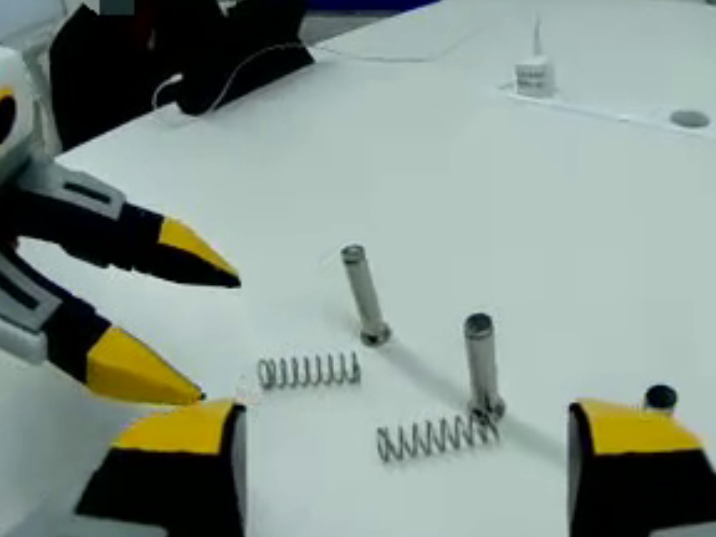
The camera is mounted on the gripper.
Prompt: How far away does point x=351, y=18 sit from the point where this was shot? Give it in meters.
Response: 3.315 m or so.

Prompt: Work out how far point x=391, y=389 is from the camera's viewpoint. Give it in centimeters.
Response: The camera is 25.4 cm from point x=391, y=389.

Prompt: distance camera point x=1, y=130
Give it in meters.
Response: Estimated at 0.173 m.

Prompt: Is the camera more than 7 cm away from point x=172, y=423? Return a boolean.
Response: True

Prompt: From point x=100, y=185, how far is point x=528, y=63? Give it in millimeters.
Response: 421 mm or so.

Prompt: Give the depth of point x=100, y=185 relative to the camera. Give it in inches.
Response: It's about 9.7 in away.

